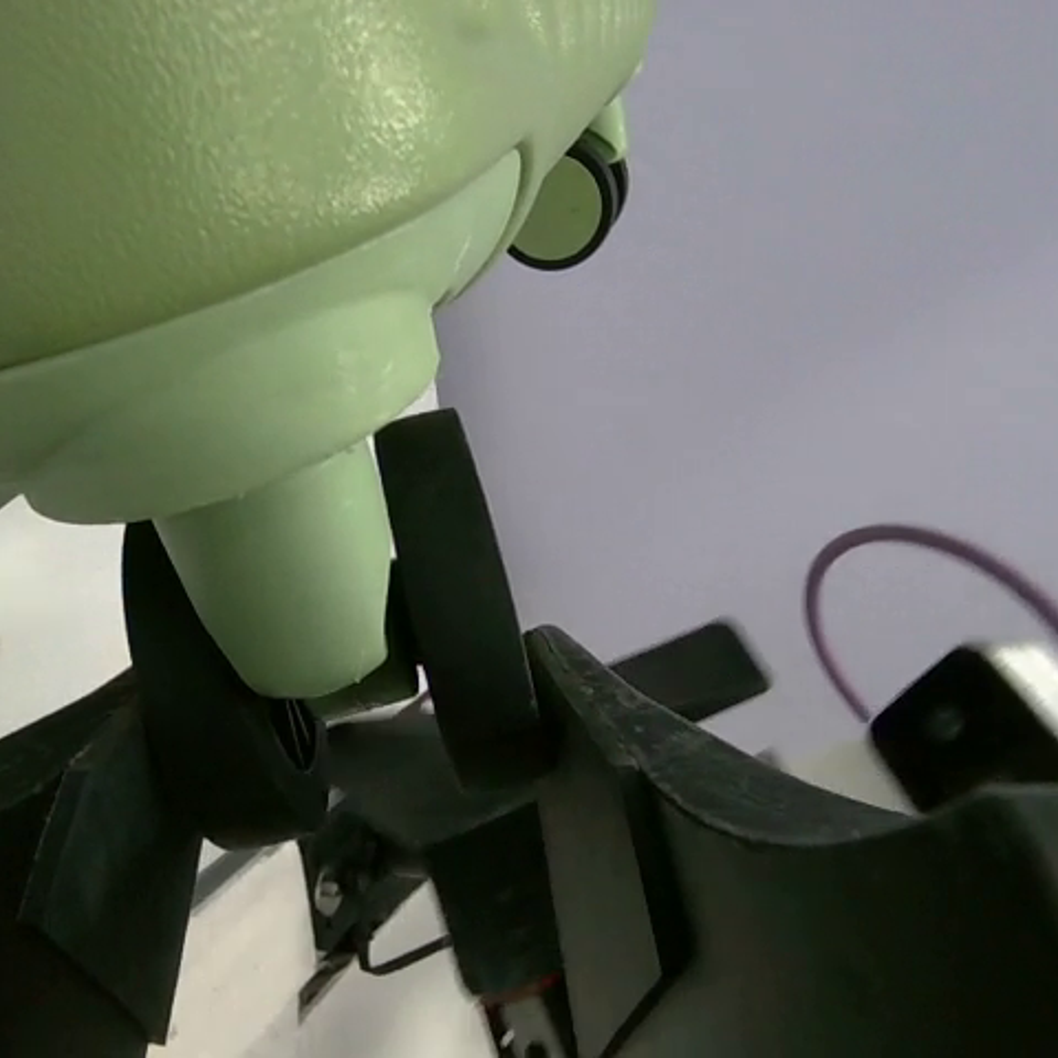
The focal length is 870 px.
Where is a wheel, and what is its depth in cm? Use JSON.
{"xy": [446, 574], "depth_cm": 10.8}
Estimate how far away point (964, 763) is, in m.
0.209
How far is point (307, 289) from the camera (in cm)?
6.8
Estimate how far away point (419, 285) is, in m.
0.079
